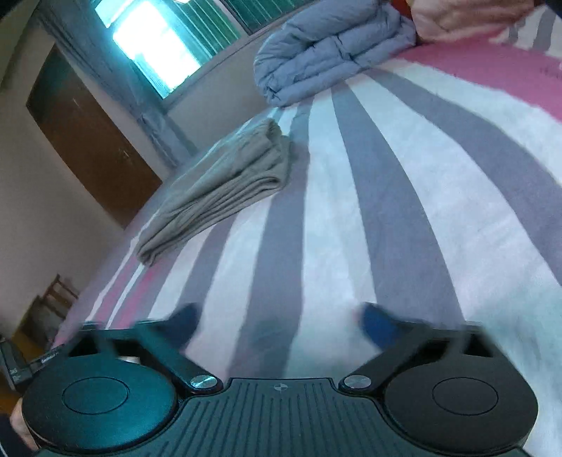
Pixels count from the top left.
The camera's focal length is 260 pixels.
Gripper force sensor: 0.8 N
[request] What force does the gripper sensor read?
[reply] 0.8 N
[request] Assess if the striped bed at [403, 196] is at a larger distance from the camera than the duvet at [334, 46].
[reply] No
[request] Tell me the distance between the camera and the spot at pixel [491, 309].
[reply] Close to 8.5 centimeters.
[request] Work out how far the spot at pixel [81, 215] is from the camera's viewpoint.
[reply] About 193.2 centimeters from the camera.
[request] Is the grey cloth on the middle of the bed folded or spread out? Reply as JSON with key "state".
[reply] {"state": "folded"}
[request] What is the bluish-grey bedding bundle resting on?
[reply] The striped bed
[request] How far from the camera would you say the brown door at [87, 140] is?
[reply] It's roughly 165.5 centimeters from the lens.
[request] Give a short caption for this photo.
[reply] Robot gripper over a striped bed
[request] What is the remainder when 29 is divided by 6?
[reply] The remainder is 5.
